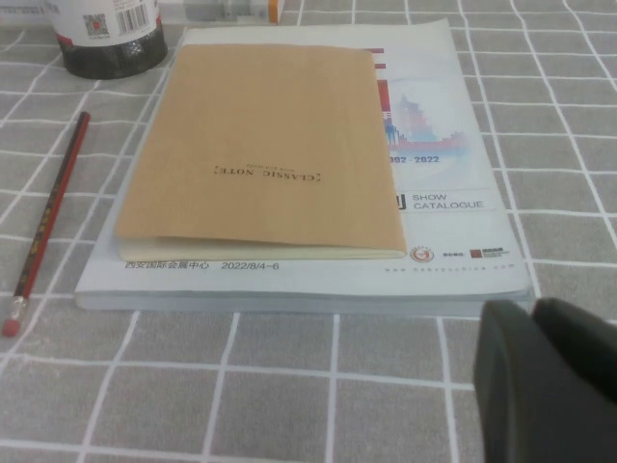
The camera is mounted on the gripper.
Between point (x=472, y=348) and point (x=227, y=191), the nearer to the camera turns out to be point (x=472, y=348).
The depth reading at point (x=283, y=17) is 20.9 inches.
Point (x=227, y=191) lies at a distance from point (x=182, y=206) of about 1.0 inches.
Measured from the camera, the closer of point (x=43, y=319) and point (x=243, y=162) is point (x=43, y=319).
